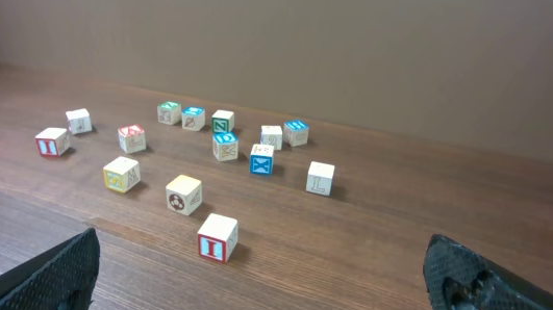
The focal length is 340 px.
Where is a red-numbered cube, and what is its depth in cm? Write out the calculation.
Pixel: (53, 144)
Edge pixels: (53, 128), (53, 156)
Size in the image = 156 - 128 = 28 px
True size ~ 4.1 cm
Distance from the camera = focal length * true size / size in the image = 340 * 4.1 / 28 = 49.8 cm
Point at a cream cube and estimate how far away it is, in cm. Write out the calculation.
Pixel: (218, 232)
Edge pixels: (211, 260), (223, 216)
Size in the image = sqrt((223 - 211)**2 + (260 - 216)**2) = 46 px
True size ~ 4.2 cm
Distance from the camera = focal length * true size / size in the image = 340 * 4.2 / 46 = 31.0 cm
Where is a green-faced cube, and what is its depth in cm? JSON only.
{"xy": [225, 117], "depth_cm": 56.3}
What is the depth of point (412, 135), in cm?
59.4
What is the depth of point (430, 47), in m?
0.530
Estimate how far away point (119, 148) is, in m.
0.511
